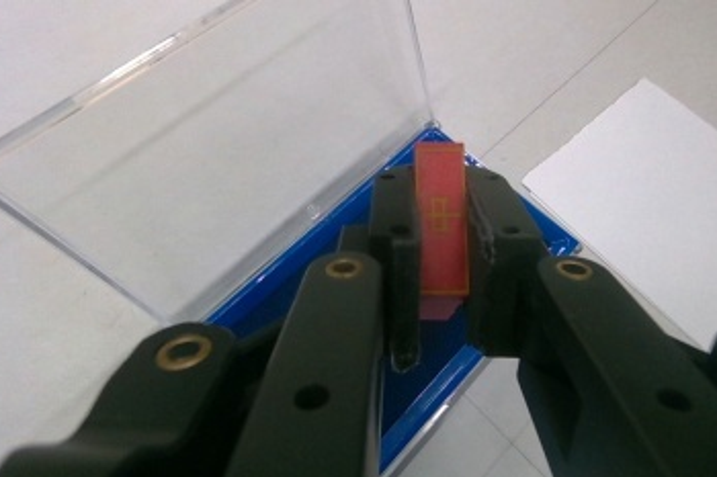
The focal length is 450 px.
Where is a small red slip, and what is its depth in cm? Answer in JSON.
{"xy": [441, 187], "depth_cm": 10.7}
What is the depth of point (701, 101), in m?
0.235
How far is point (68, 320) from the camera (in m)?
0.174
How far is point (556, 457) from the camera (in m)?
0.074
